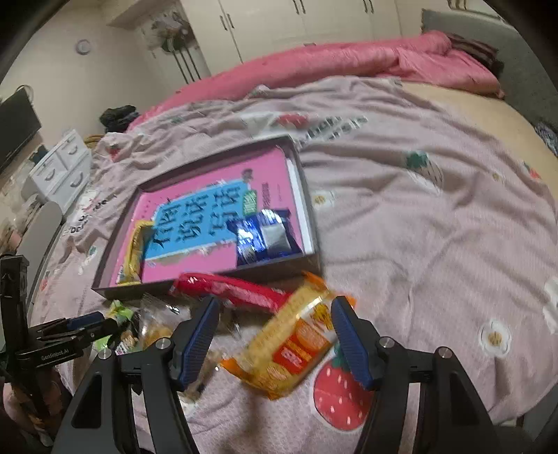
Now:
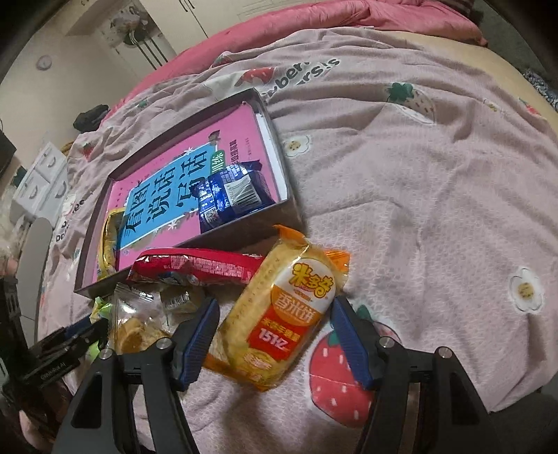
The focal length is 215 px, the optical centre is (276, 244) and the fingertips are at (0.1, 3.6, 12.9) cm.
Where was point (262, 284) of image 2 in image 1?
[289, 315]
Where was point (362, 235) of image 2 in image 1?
[367, 286]
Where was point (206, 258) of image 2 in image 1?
[243, 288]
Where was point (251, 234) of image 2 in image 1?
[280, 273]
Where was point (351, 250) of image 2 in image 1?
[357, 296]
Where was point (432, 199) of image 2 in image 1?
[426, 262]
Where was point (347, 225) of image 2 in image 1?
[356, 277]
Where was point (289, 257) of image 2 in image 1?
[311, 297]
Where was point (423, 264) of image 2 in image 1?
[411, 313]
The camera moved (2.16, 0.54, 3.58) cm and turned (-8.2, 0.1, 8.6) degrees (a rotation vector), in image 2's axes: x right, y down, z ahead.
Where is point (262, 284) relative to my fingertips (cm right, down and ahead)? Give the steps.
Match in image 1: (289, 315)
Lens distortion: small
Without the rotation = (289, 315) rotated by (8.2, -0.1, -8.6) degrees = (296, 280)
Shift in x = 296 - 262 = 34 px
Pixels from centre = 296 - 276 = 20 px
Depth = (focal length * move right - pixels from centre * move ahead) / shift = (215 * 2.16 - 20 * 3.58) / 34 = (464.4 - 71.6) / 34 = 392.8 / 34 = 11.6 cm
Right of the camera = (x - centre x) * depth / focal length = (262 - 276) * 11.6 / 215 = -0.8 cm
Down from the camera = (y - centre y) * depth / focal length = (284 - 244) * 11.6 / 215 = 2.2 cm
From the fingertips = (right, down, depth) - fingertips = (-0.8, 2.2, 11.6) - (0.1, 3.6, 12.9) = (-0.9, -1.4, -1.3) cm
Is that point where the fingertips would close? maybe
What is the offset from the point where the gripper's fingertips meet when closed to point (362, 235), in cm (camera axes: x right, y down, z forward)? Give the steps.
Match in image 1: (367, 286)
Lens distortion: small
Without the rotation = (367, 286) rotated by (8.2, -0.1, -8.6) degrees = (368, 241)
Shift in x = 368 - 362 = 6 px, too small to triangulate
Depth by eye: about 12.2 cm
Right of the camera: about 5.2 cm
Down from the camera: about -0.5 cm
From the fingertips = (right, down, depth) - fingertips = (5.2, -0.5, 12.2) - (0.1, 3.6, 12.9) = (5.1, -4.1, -0.7) cm
Is that point where the fingertips would close? no
